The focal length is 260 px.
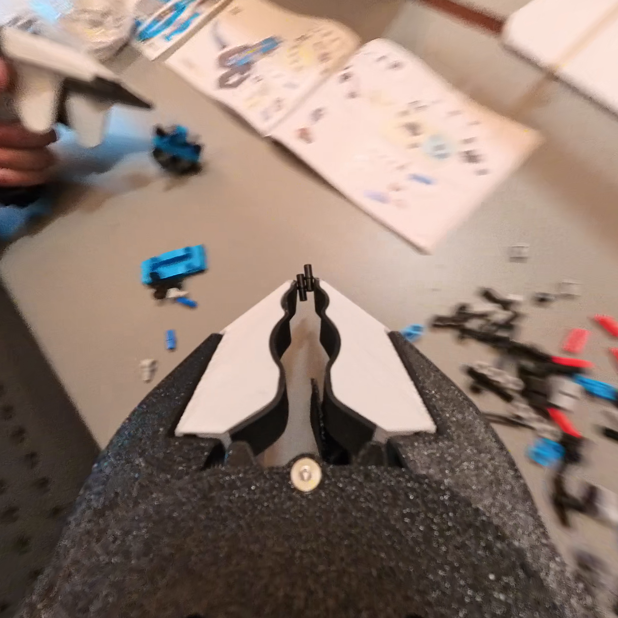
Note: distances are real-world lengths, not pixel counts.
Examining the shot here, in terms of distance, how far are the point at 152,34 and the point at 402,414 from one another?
0.50 metres

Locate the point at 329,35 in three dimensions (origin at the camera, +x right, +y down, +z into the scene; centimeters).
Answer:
(1.9, -26.1, 24.7)

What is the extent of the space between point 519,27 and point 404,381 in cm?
33.7

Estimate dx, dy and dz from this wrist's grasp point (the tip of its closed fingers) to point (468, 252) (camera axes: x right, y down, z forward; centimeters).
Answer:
(11.5, -2.5, 3.3)

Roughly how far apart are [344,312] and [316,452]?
113 millimetres

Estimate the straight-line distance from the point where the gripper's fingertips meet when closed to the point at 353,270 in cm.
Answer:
5.9

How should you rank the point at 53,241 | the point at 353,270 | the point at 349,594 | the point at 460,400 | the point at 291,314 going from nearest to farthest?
the point at 349,594 < the point at 460,400 < the point at 291,314 < the point at 353,270 < the point at 53,241

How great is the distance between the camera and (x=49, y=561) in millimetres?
159

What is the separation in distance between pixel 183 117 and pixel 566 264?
1.195ft

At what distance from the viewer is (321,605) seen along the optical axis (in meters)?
0.04

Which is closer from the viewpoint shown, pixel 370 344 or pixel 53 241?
pixel 370 344

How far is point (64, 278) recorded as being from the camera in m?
0.25

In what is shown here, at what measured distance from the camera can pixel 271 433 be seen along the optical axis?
7.4 cm

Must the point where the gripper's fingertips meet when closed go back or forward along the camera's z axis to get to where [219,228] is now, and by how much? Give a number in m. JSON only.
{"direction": "forward", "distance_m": 0.077}

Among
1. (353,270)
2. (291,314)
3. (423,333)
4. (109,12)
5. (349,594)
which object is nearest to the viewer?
(349,594)

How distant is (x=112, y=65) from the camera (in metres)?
0.32

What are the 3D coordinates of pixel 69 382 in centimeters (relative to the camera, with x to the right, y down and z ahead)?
(-20.0, 6.1, 21.6)

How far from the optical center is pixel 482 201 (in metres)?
0.19

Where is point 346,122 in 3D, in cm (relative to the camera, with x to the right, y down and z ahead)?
(3.2, -15.7, 21.8)

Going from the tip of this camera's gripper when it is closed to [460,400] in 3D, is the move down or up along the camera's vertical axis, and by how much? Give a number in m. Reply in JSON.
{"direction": "down", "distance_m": 0.040}

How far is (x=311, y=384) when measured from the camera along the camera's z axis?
7.15 inches

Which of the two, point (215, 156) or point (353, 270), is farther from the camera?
point (215, 156)

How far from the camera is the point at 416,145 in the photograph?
0.696 ft

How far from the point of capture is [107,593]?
0.04m

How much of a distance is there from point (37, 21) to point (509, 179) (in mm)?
538

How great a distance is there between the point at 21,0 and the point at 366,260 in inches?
24.23
